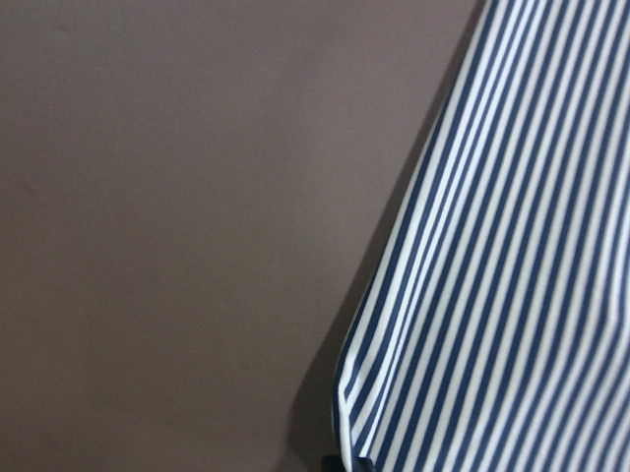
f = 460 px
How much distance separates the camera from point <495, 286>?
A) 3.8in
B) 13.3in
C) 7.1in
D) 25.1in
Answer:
C) 7.1in
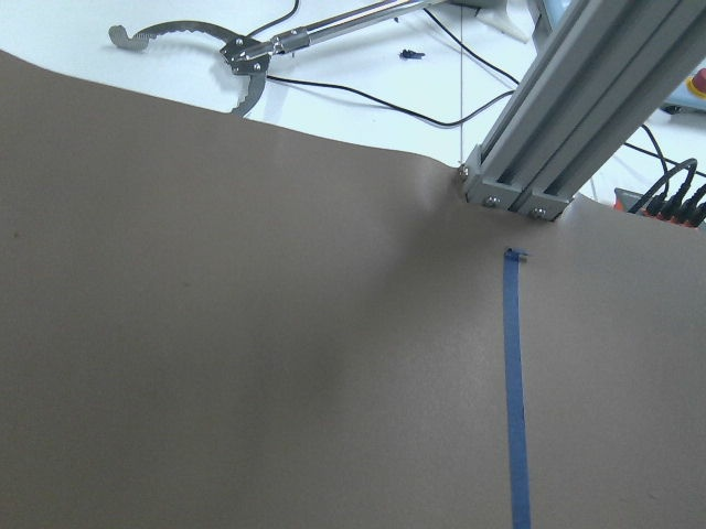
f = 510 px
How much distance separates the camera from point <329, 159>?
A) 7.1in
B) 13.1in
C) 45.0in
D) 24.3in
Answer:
B) 13.1in
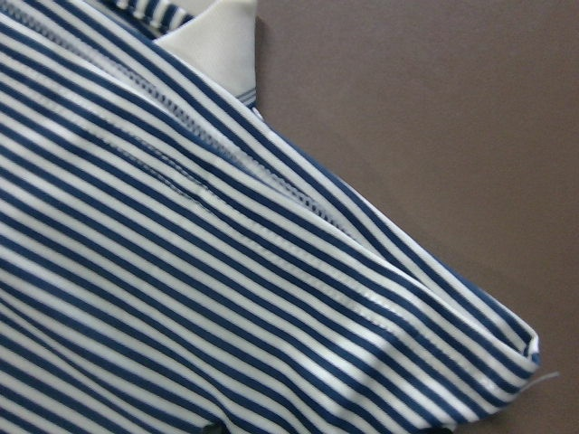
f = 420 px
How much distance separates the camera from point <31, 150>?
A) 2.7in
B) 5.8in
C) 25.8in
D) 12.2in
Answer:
B) 5.8in
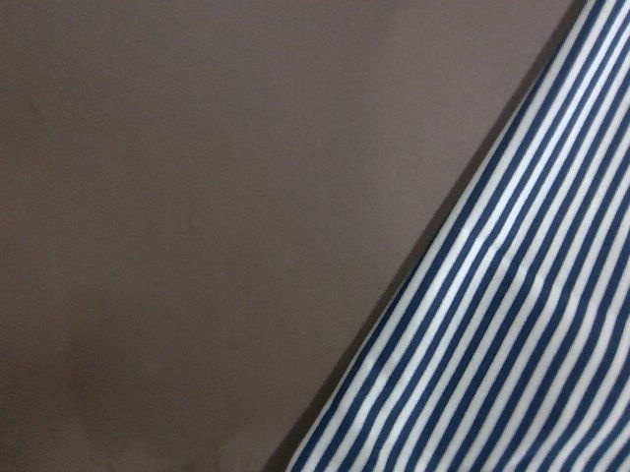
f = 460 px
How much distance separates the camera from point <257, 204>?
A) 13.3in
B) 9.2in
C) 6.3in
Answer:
C) 6.3in
